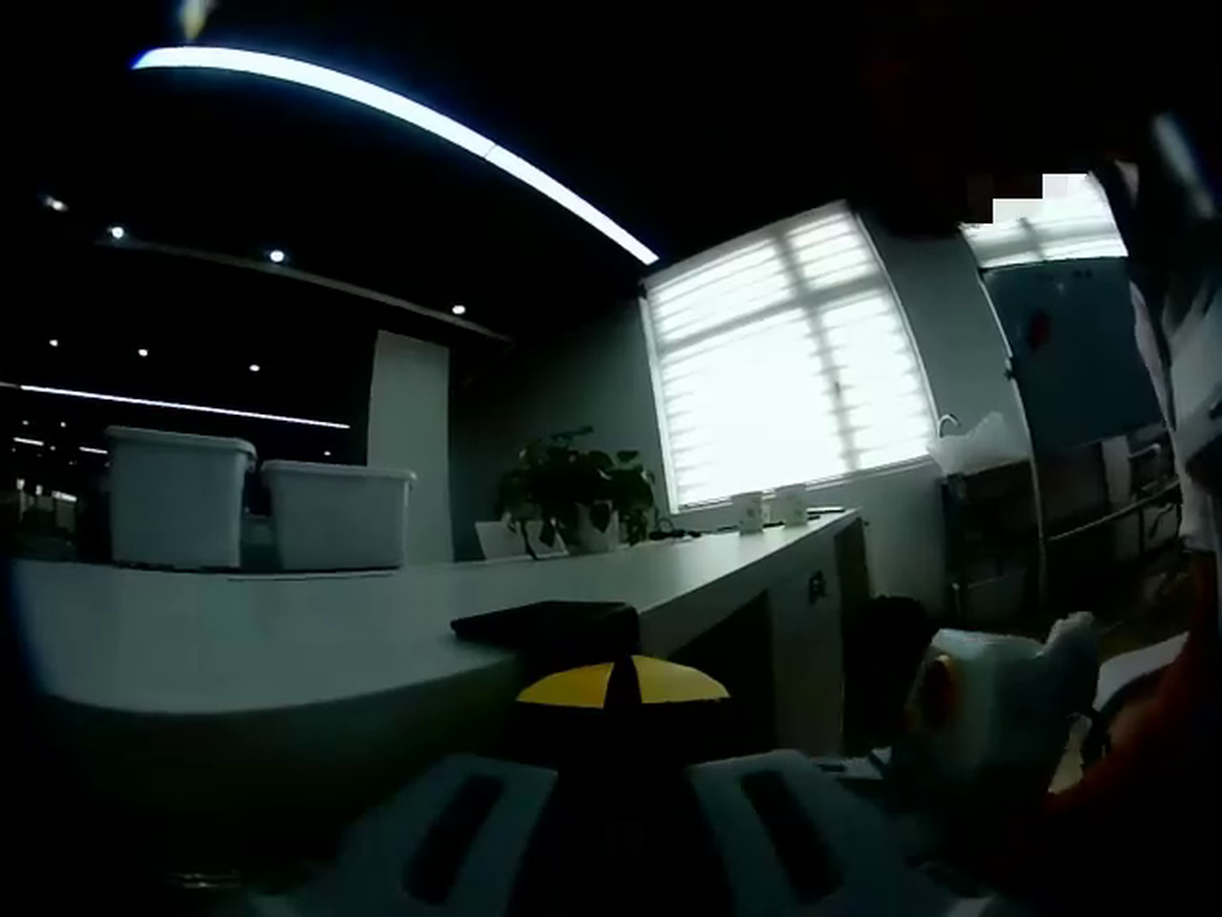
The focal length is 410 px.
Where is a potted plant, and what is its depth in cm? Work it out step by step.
Position in the image: (587, 495)
Edges: (499, 496), (652, 484)
Apparent span = √((652 - 499)² + (496 - 484)²) = 153 px
Actual span ≈ 39.5 cm
Distance from the camera = focal length × actual span / apparent span = 410 × 39.5 / 153 = 105.8 cm
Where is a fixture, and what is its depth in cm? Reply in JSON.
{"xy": [503, 153], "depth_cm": 151.2}
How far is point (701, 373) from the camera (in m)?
2.67
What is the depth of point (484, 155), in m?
1.49
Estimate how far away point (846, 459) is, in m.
2.02
